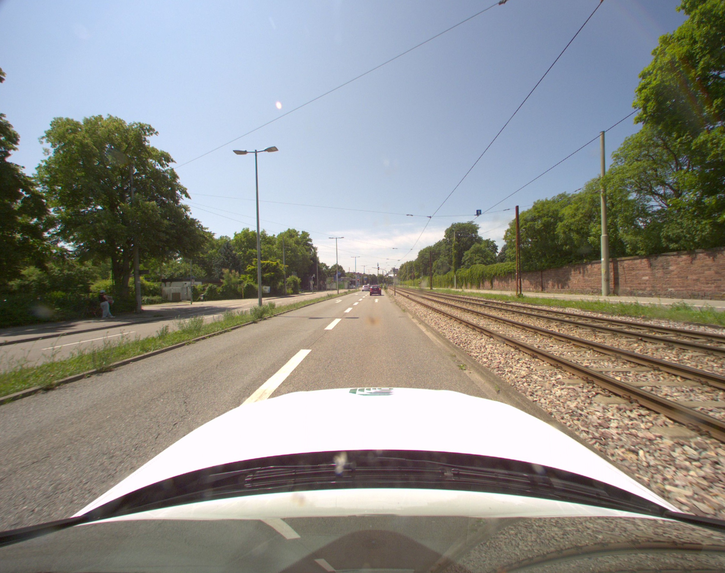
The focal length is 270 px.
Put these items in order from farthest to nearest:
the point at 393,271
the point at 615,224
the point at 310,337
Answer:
the point at 393,271
the point at 615,224
the point at 310,337

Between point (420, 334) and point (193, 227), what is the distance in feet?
75.5

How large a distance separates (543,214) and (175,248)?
30174mm

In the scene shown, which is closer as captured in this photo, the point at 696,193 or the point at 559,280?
the point at 696,193

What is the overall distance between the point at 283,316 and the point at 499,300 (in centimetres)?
1536

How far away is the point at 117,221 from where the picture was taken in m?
17.7

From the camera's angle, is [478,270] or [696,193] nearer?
[696,193]

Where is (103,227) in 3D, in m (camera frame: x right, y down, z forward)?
(-15.87, -3.38, 16.28)

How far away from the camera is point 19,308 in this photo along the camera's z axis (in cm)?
1377

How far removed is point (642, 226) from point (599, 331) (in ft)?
47.2

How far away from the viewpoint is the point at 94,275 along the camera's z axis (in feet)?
120

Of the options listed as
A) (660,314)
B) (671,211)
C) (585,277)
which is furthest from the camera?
(585,277)

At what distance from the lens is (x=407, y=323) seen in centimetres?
1025

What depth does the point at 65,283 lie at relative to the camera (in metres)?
34.5

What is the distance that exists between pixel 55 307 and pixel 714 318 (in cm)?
2833

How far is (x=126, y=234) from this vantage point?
16997mm

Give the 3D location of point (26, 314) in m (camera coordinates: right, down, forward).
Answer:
(-17.37, 1.51, 13.84)

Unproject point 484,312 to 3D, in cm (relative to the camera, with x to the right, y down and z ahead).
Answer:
(497, 117, 1154)

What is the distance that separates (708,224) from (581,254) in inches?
339

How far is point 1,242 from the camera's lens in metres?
15.1

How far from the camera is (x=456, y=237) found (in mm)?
57135

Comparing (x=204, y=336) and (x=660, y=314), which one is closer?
(x=204, y=336)

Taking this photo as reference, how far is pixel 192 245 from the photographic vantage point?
2216 centimetres
